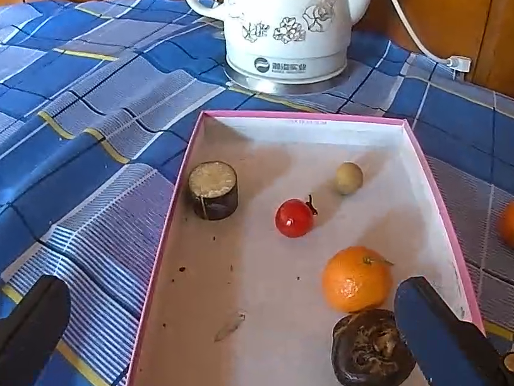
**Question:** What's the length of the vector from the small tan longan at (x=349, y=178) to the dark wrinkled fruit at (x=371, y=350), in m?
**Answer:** About 0.151 metres

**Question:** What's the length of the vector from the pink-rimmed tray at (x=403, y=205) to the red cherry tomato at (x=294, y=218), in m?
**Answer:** About 0.099 metres

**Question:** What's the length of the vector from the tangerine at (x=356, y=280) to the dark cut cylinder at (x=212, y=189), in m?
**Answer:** About 0.118 metres

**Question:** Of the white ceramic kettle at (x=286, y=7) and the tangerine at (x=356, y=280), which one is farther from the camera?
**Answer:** The white ceramic kettle

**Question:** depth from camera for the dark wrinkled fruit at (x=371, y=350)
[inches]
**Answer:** About 6.9 inches

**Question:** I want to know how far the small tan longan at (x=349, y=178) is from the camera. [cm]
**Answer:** About 29.8 centimetres

